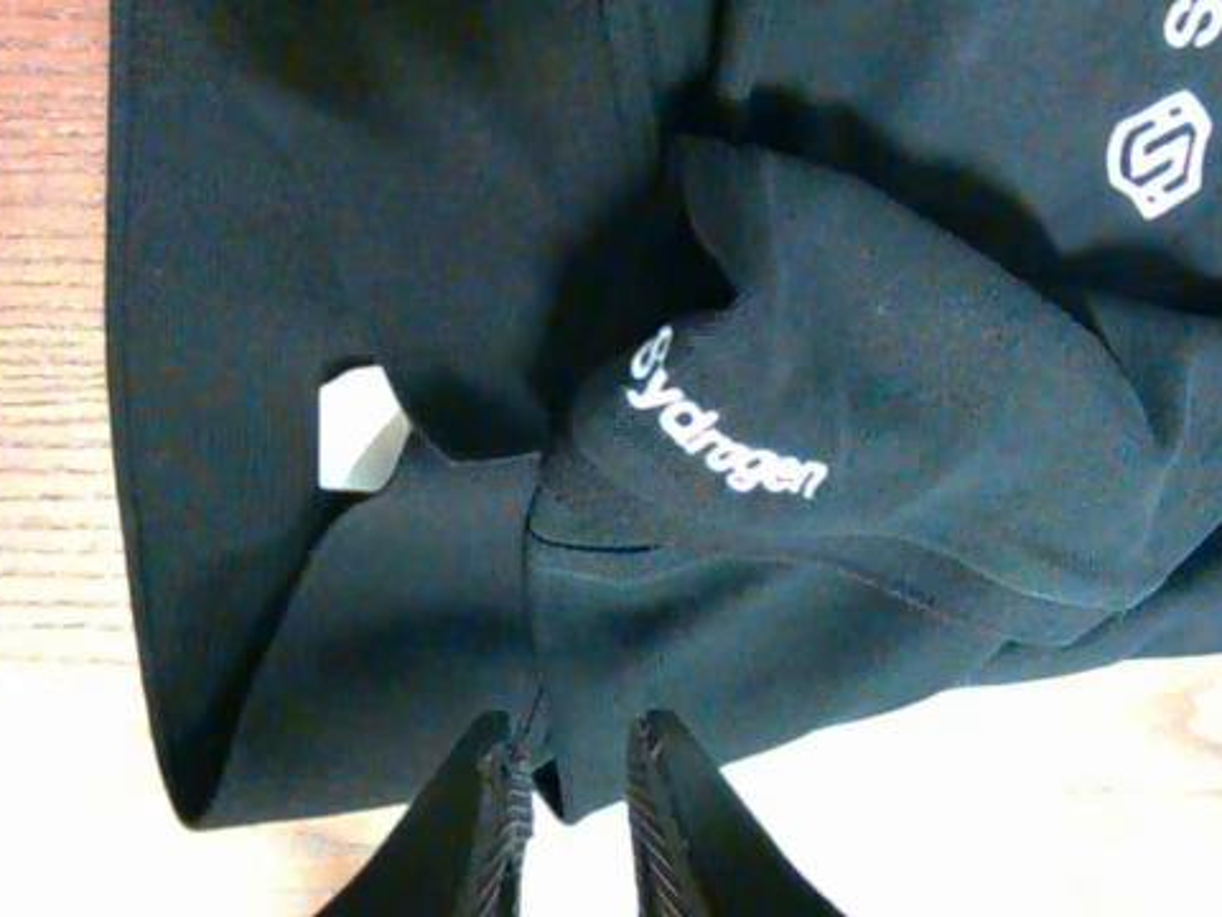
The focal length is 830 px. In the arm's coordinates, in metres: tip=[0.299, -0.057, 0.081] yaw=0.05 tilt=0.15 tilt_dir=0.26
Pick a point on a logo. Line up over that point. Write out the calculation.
Logo: at (1159, 138)
Spot straight below the gripper: (517, 464)
Gap right in the image: about 0.130 m
Gap up in the image: about 0.062 m
Image right, in the arm's axes = (cos(yaw), sin(yaw)) = (cos(0.05), sin(0.05)) = (0.999, 0.050)
Image up, in the arm's axes = (-sin(yaw), cos(yaw)) = (-0.050, 0.999)
Move = gap right * image right + gap up * image up = 0.130 * (0.999, 0.050) + 0.062 * (-0.050, 0.999) = (0.127, 0.068) m
Target = tip + move = (0.299, -0.057) + (0.127, 0.068) = (0.426, 0.011) m
Length of the move = sqrt(0.127^2 + 0.068^2) = 0.144 m
Lined up before the move (within 0.02 m)? 0.144 >= 0.02, so no
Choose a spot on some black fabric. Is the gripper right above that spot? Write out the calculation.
Black fabric: at (1034, 472)
Spot straight below the gripper: (517, 464)
Gap right in the image: about 0.097 m
Gap up in the image: about 0.003 m
Image right, in the arm's axes = (cos(yaw), sin(yaw)) = (cos(0.05), sin(0.05)) = (0.999, 0.050)
Image up, in the arm's axes = (-sin(yaw), cos(yaw)) = (-0.050, 0.999)
Move = gap right * image right + gap up * image up = 0.097 * (0.999, 0.050) + 0.003 * (-0.050, 0.999) = (0.097, 0.008) m
Target = tip + move = (0.299, -0.057) + (0.097, 0.008) = (0.396, -0.049) m
Length of the move = sqrt(0.097^2 + 0.008^2) = 0.097 m
Lined up (within 0.02 m)? 0.097 >= 0.02, so no
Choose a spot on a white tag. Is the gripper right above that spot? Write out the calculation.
White tag: at (360, 411)
Spot straight below the gripper: (517, 464)
Gap right in the image: about -0.032 m
Gap up in the image: about 0.009 m
Image right, in the arm's axes = (cos(yaw), sin(yaw)) = (cos(0.05), sin(0.05)) = (0.999, 0.050)
Image up, in the arm's axes = (-sin(yaw), cos(yaw)) = (-0.050, 0.999)
Move = gap right * image right + gap up * image up = -0.032 * (0.999, 0.050) + 0.009 * (-0.050, 0.999) = (-0.032, 0.007) m
Target = tip + move = (0.299, -0.057) + (-0.032, 0.007) = (0.267, -0.050) m
Length of the move = sqrt((-0.032)^2 + 0.007^2) = 0.033 m
Lined up (within 0.02 m)? 0.033 >= 0.02, so no
